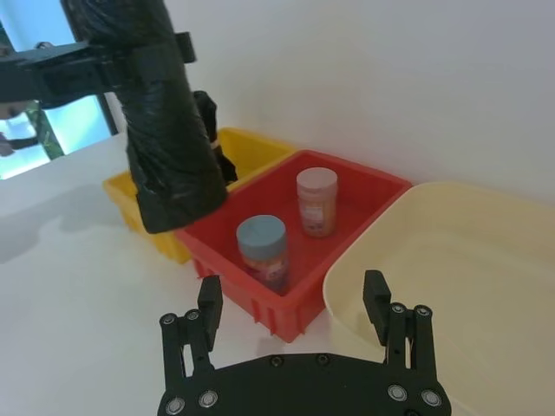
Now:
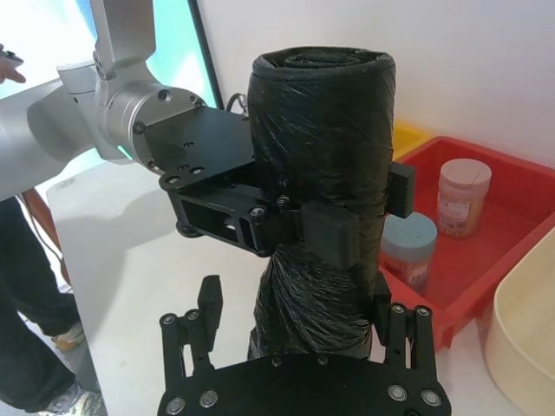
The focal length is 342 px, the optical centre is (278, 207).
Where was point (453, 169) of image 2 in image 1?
[306, 176]
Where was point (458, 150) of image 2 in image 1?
[316, 161]
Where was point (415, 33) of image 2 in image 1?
[273, 60]
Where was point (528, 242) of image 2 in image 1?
[359, 232]
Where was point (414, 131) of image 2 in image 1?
[282, 146]
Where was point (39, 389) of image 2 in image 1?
out of view
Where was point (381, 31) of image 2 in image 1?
[246, 58]
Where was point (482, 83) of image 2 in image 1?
[328, 103]
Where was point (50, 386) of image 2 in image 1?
out of view
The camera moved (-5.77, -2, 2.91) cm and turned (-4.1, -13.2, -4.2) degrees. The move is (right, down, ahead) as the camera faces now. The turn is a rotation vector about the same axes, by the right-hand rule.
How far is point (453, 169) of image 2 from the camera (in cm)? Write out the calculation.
Match in image 1: (306, 176)
Lens distortion: small
Without the rotation = (306, 176) rotated by (4.1, 13.2, 4.2) degrees = (392, 154)
Disparity in x = 392 − 453 = -61 px
Pixels from centre = 392 − 278 = 114 px
Depth = (focal length × move right − pixels from centre × move ahead) / disparity = (342 × (-5.77) − 114 × 2.91) / (-61) = (-1973.34 − 331.74) / (-61) = -2305.08 / (-61) = 37.8 cm
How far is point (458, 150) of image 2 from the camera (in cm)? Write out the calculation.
Match in image 1: (316, 161)
Lens distortion: small
Without the rotation = (316, 161) rotated by (4.1, 13.2, 4.2) degrees = (405, 139)
Disparity in x = 405 − 458 = -53 px
Pixels from centre = 405 − 278 = 127 px
Depth = (focal length × move right − pixels from centre × move ahead) / disparity = (342 × (-5.77) − 127 × 2.91) / (-53) = (-1973.34 − 369.57) / (-53) = -2342.91 / (-53) = 44.2 cm
